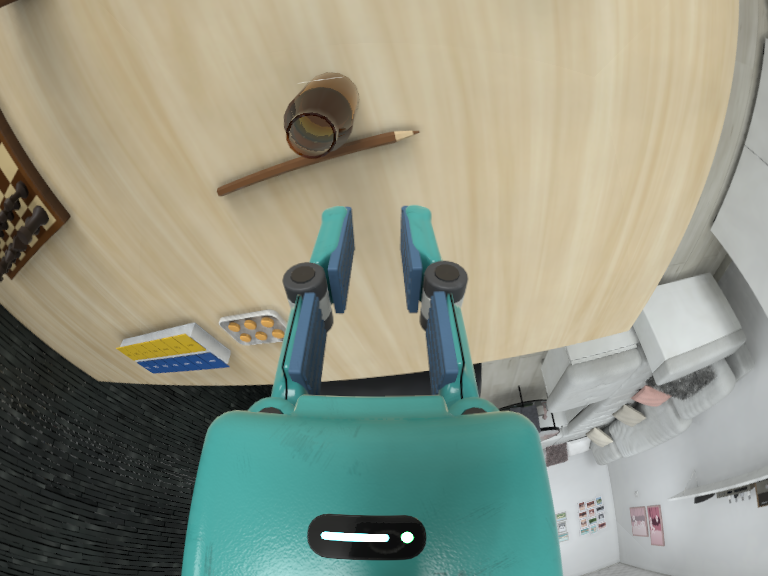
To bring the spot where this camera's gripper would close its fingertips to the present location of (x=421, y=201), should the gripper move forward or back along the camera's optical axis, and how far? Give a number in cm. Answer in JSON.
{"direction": "forward", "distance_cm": 9.9}

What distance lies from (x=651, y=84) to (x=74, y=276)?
67.3cm

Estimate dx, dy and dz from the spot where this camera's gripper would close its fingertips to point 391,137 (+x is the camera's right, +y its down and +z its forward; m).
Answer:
(0.008, -0.079, 0.051)

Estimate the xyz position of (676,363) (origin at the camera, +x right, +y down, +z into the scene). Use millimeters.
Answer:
(1568, 405, 1113)

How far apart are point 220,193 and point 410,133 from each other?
0.149 metres

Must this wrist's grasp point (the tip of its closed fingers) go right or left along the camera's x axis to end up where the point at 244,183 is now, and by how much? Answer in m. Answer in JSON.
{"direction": "left", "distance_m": 0.101}

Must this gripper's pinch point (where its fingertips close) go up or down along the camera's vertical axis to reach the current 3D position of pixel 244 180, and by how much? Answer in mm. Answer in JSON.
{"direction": "up", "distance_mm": 61}

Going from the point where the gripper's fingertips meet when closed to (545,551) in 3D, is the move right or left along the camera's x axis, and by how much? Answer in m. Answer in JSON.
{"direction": "right", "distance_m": 0.030}

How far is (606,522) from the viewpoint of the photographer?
2721 mm

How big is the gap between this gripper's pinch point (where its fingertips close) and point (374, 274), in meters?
0.163

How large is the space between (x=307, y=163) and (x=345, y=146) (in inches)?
1.15

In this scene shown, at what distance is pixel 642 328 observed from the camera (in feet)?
4.569

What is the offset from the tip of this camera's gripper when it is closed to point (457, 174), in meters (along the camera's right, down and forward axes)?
(0.057, -0.065, 0.079)

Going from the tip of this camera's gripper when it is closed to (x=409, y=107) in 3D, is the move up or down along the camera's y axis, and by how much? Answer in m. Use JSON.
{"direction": "up", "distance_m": 0.097}

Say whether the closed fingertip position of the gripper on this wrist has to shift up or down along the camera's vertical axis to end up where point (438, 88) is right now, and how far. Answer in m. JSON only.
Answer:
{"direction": "up", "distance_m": 0.106}

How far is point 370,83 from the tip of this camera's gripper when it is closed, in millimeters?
111

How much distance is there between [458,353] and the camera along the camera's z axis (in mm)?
81

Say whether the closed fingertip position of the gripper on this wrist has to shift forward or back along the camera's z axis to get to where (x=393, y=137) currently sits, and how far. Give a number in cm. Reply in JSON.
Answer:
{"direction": "forward", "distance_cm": 5.1}

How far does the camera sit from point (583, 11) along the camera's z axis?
0.359 ft

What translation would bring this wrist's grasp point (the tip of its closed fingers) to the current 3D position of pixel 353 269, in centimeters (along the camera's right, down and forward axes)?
(-2.5, 0.1, 15.7)
